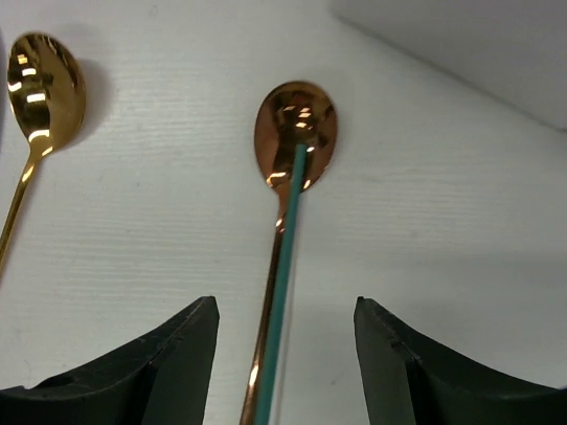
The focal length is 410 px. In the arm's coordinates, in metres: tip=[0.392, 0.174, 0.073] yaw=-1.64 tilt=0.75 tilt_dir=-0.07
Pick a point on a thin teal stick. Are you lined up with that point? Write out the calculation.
Thin teal stick: at (279, 314)
Spot straight below the gripper: (286, 276)
Gap right in the image ≈ -0.004 m
Gap up in the image ≈ -0.020 m
Image right, in the arm's axes = (cos(yaw), sin(yaw)) = (cos(-1.64), sin(-1.64)) = (-0.069, -0.998)
Image up, in the arm's axes = (-sin(yaw), cos(yaw)) = (0.998, -0.069)
Move = gap right · image right + gap up · image up = -0.004 · (-0.069, -0.998) + (-0.020) · (0.998, -0.069) = (-0.020, 0.005) m
New position = tip + move = (0.392, 0.174) + (-0.020, 0.005) = (0.372, 0.179) m
Length of the move = √((-0.020)² + 0.005²) = 0.021 m
Lined up (within 0.02 m)? 0.021 ≥ 0.02, so no
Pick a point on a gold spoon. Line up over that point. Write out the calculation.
Gold spoon: at (45, 89)
Spot straight below the gripper: (286, 276)
Gap right in the image ≈ -0.108 m
Gap up in the image ≈ 0.089 m
Image right, in the arm's axes = (cos(yaw), sin(yaw)) = (cos(-1.64), sin(-1.64)) = (-0.069, -0.998)
Image up, in the arm's axes = (-sin(yaw), cos(yaw)) = (0.998, -0.069)
Move = gap right · image right + gap up · image up = -0.108 · (-0.069, -0.998) + 0.089 · (0.998, -0.069) = (0.096, 0.102) m
New position = tip + move = (0.392, 0.174) + (0.096, 0.102) = (0.488, 0.276) m
Length of the move = √(0.096² + 0.102²) = 0.140 m
Already lined up (within 0.02 m)? 0.140 ≥ 0.02, so no
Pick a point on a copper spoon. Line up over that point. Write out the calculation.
Copper spoon: at (298, 126)
Spot straight below the gripper: (286, 276)
Gap right in the image ≈ 0.006 m
Gap up in the image ≈ 0.072 m
Image right, in the arm's axes = (cos(yaw), sin(yaw)) = (cos(-1.64), sin(-1.64)) = (-0.069, -0.998)
Image up, in the arm's axes = (-sin(yaw), cos(yaw)) = (0.998, -0.069)
Move = gap right · image right + gap up · image up = 0.006 · (-0.069, -0.998) + 0.072 · (0.998, -0.069) = (0.071, -0.011) m
New position = tip + move = (0.392, 0.174) + (0.071, -0.011) = (0.463, 0.163) m
Length of the move = √(0.071² + (-0.011)²) = 0.072 m
Already lined up (within 0.02 m)? 0.072 ≥ 0.02, so no
